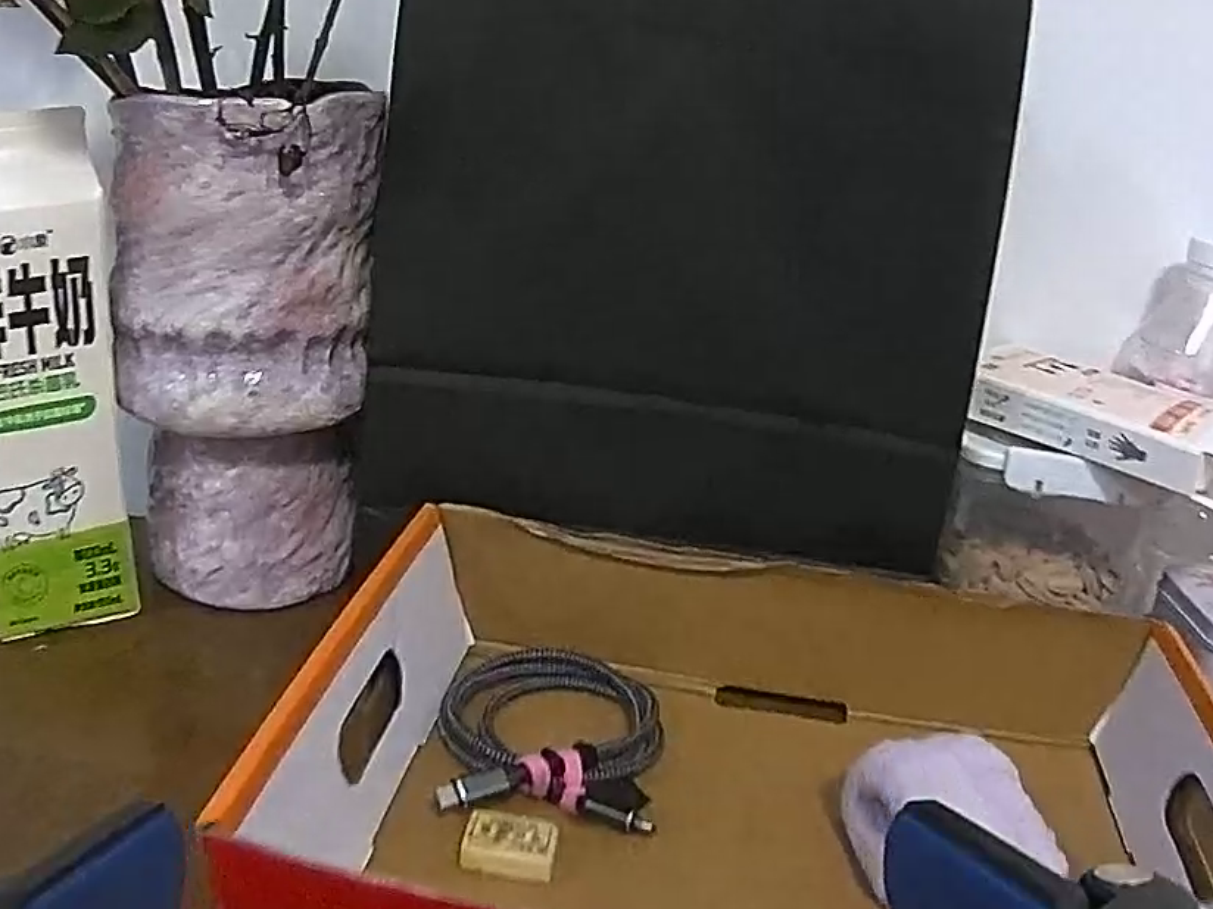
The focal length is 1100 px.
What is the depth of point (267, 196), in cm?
41.9
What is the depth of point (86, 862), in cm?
11.0
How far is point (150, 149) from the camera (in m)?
0.412
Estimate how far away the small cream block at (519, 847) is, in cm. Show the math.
Actual size ≈ 3.3 cm
Endpoints: (461, 839), (557, 853)
Apparent size = √((557 - 461)² + (853 - 839)²) = 97 px
Distance from the camera = focal length × actual size / apparent size = 1100 × 3.3 / 97 = 37.4 cm
